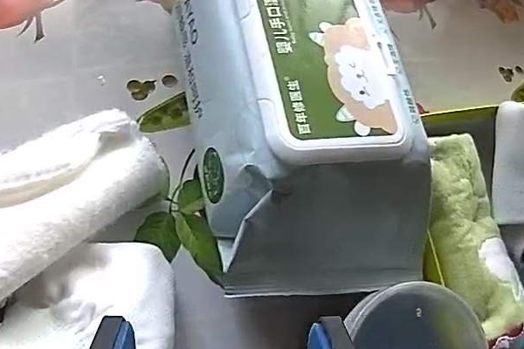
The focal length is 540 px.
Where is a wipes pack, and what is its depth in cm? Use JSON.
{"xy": [298, 107], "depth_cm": 20.5}
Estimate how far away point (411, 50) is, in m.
0.314
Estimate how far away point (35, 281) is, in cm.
20.8
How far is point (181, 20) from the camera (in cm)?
25.7
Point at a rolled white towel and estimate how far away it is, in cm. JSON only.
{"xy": [44, 195], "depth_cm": 20.2}
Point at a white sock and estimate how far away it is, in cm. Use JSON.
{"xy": [115, 298], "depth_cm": 20.3}
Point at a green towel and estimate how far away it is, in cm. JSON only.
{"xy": [465, 221], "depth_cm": 23.3}
